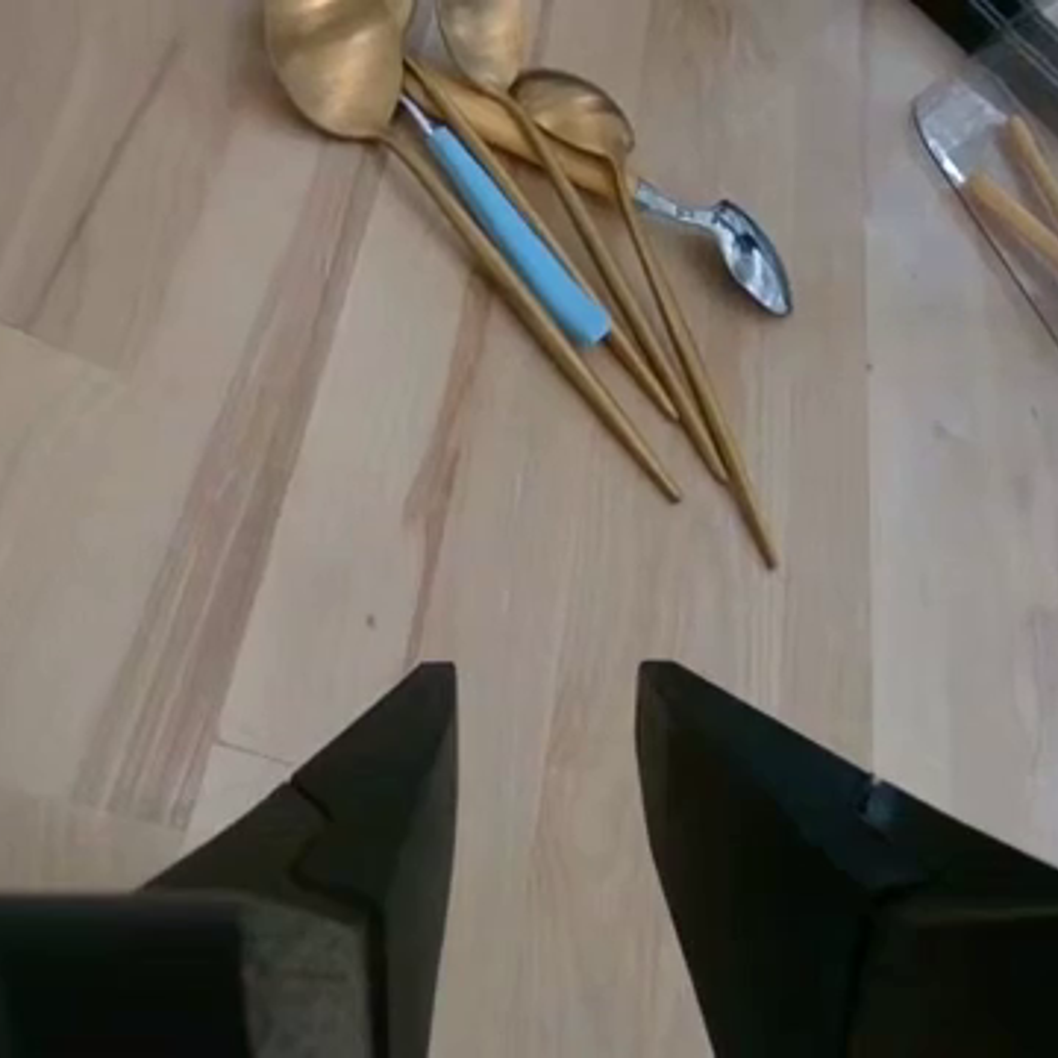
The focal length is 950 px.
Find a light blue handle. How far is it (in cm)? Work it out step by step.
Position in the image: (580, 318)
Edges: (426, 136), (600, 339)
Span in the image = √((600 - 426)² + (339 - 136)²) = 267 px
Real span ≈ 8.7 cm
Depth = focal length × real span / span in the image = 950 × 8.7 / 267 = 31.0 cm
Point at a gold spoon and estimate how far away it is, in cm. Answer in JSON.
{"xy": [568, 104], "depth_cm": 34.3}
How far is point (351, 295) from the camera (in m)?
0.280
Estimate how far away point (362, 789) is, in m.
0.072
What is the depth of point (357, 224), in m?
0.289
